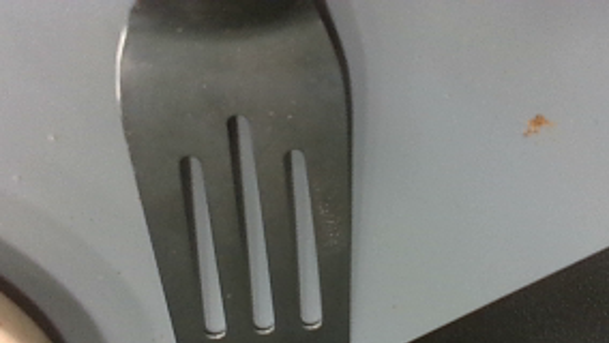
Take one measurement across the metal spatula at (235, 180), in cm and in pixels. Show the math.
True size ≈ 4.2 cm
Opposite edges: (140, 191), (349, 168)
Size in the image = sqrt((349 - 140)^2 + (191 - 168)^2) = 210 px
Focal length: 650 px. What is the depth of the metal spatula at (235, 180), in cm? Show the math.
Depth = focal length * true size / size in the image = 650 * 4.2 / 210 = 13.0 cm
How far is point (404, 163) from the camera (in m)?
0.139
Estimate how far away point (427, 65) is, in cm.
12.7
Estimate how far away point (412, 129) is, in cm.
13.4
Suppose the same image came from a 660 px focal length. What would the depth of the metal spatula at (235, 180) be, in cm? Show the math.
Depth = focal length * true size / size in the image = 660 * 4.2 / 210 = 13.2 cm
